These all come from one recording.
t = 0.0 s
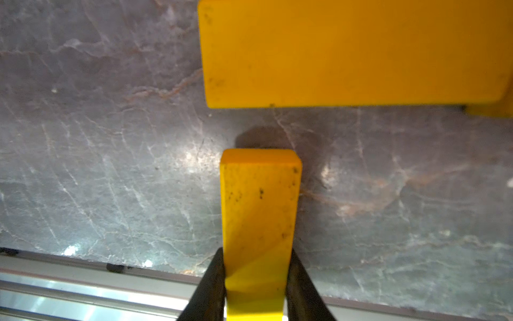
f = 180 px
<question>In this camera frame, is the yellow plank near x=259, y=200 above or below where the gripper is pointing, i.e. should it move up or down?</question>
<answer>up</answer>
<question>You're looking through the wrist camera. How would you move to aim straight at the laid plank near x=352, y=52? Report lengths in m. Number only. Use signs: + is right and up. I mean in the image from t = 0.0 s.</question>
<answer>[0.029, 0.090]</answer>
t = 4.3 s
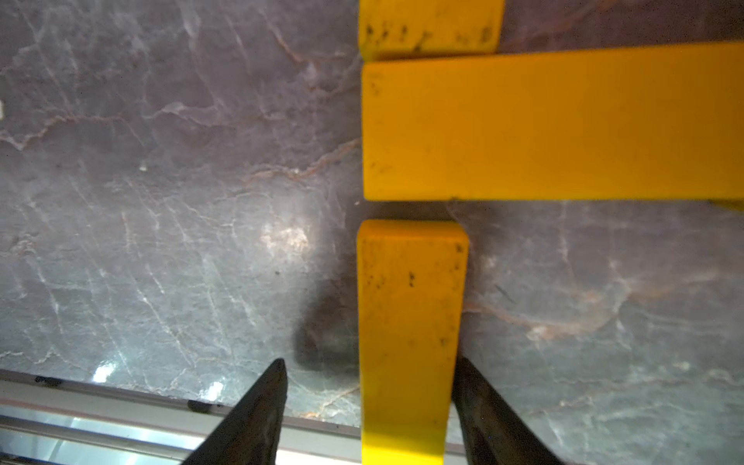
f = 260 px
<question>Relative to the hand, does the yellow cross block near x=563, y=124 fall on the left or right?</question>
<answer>right</answer>
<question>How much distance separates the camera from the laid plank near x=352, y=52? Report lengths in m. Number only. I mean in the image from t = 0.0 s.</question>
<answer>0.053</answer>
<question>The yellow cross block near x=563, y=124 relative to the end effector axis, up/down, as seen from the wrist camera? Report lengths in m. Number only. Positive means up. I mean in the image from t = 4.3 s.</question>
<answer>0.081</answer>
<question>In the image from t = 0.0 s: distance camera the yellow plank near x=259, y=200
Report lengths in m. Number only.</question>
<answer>0.070</answer>
